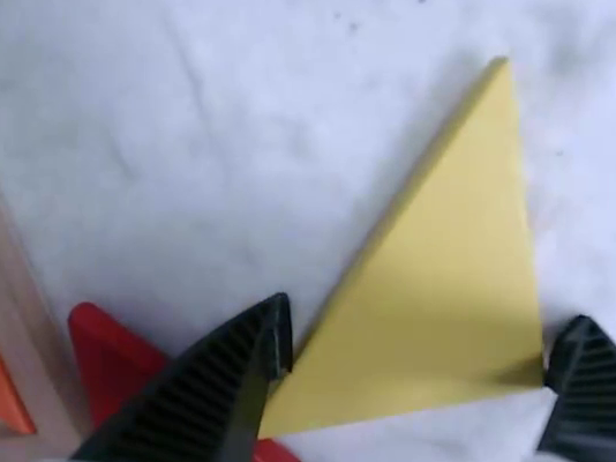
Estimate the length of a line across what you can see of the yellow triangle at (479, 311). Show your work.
Real size ≈ 4.3 cm
Edges: (372, 241), (540, 351)
Size in the image = √((540 − 372)² + (351 − 241)²) = 201 px
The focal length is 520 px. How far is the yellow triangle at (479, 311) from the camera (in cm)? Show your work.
Distance from the camera = focal length × real size / size in the image = 520 × 4.3 / 201 = 11.1 cm
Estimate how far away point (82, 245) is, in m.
0.118
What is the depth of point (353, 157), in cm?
10.4
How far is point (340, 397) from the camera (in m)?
0.120
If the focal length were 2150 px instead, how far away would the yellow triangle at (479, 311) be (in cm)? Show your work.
Distance from the camera = focal length × real size / size in the image = 2150 × 4.3 / 201 = 46.0 cm
